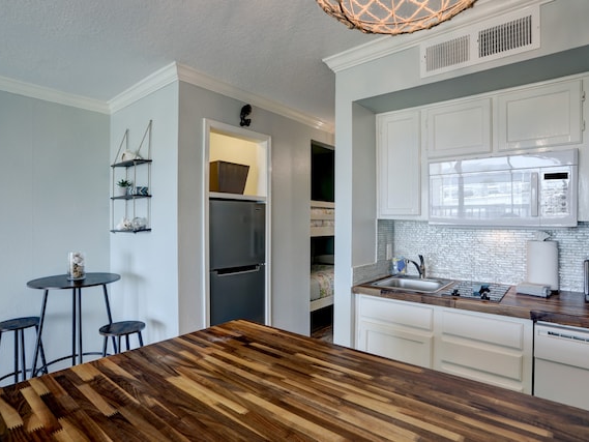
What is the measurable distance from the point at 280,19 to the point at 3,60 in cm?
202

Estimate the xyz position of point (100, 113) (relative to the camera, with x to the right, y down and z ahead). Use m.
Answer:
(-1.87, -1.04, 3.32)

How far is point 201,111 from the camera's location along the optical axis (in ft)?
9.03

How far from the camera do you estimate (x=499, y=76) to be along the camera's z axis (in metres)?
2.02

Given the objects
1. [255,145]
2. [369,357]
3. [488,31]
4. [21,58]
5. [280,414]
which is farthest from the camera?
[255,145]

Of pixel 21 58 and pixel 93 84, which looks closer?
pixel 21 58

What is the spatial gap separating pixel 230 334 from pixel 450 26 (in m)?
2.06

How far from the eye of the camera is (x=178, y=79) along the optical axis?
2570 mm

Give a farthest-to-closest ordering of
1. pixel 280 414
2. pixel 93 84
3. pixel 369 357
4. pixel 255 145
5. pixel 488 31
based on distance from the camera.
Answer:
pixel 255 145 > pixel 93 84 > pixel 488 31 > pixel 369 357 > pixel 280 414

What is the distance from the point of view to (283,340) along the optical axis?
4.57ft

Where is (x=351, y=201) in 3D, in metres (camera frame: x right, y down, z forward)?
(0.40, -0.14, 2.44)

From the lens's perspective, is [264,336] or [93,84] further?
[93,84]

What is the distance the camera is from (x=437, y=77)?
208cm

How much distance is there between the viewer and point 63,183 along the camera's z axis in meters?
3.08

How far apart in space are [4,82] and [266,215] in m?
2.35

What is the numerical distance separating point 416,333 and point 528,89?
166cm

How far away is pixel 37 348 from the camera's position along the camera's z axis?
2516mm

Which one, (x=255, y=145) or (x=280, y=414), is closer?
(x=280, y=414)

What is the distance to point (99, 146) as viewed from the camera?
10.9 feet

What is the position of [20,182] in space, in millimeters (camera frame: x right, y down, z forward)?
(-2262, -316, 2814)

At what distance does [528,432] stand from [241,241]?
2.47 meters

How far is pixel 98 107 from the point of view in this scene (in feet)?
10.8

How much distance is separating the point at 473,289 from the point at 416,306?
42cm
